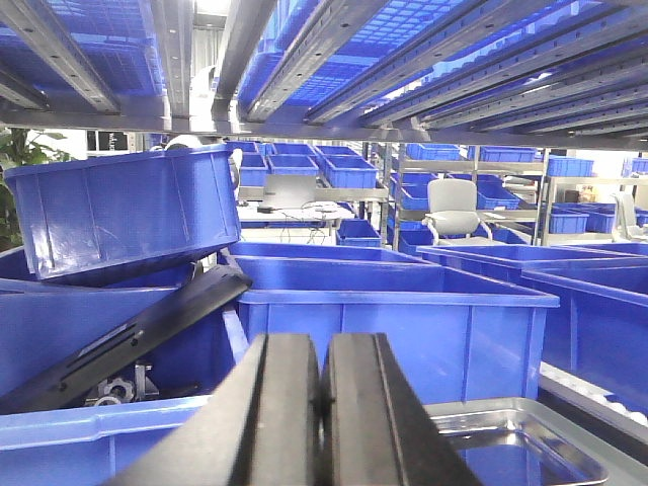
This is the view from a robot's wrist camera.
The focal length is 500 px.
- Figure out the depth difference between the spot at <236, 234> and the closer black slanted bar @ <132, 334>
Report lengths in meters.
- 0.238 m
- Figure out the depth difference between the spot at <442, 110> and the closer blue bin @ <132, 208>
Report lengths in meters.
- 0.345 m
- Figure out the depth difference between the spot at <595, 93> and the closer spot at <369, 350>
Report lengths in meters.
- 0.894 m
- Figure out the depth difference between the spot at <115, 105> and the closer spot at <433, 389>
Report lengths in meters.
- 0.293 m
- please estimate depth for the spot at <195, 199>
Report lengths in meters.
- 0.831 m
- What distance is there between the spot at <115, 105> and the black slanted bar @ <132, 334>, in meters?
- 0.565 m
